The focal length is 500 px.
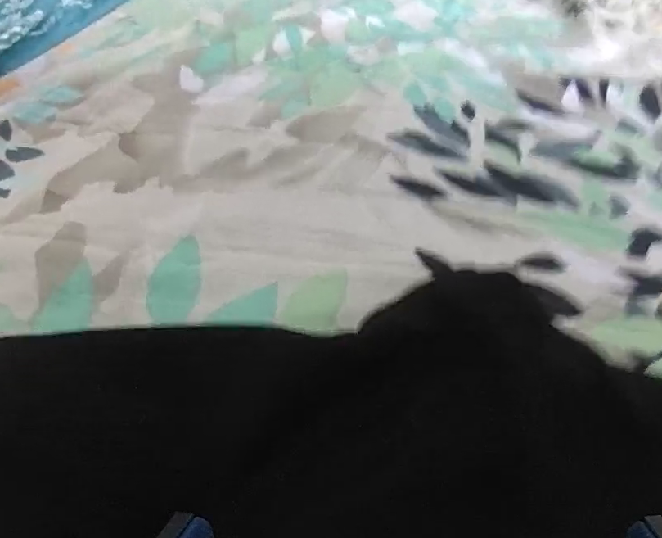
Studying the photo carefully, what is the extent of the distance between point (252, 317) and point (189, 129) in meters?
0.16

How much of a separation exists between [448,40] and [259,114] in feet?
0.64

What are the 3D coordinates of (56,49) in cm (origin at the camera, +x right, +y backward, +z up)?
(-27.7, -41.7, 23.0)

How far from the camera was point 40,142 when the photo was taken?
11.92 inches

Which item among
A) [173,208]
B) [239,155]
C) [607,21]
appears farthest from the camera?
[607,21]

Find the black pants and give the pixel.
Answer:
(340, 454)

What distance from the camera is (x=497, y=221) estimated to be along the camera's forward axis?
24.0 cm

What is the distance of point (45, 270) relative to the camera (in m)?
0.22

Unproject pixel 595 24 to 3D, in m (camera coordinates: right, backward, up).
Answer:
(0.281, -0.477, 0.298)

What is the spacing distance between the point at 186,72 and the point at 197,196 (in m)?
0.16

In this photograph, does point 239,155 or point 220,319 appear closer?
point 220,319

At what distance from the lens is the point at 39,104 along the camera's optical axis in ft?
1.10

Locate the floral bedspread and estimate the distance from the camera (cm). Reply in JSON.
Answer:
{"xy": [276, 160], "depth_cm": 27.4}

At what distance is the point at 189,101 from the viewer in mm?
324

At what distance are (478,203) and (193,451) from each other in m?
0.19

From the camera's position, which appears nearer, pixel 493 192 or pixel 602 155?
pixel 493 192

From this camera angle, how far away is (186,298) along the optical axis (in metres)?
0.20

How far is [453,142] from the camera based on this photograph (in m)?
0.29

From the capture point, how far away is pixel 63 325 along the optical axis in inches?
7.66
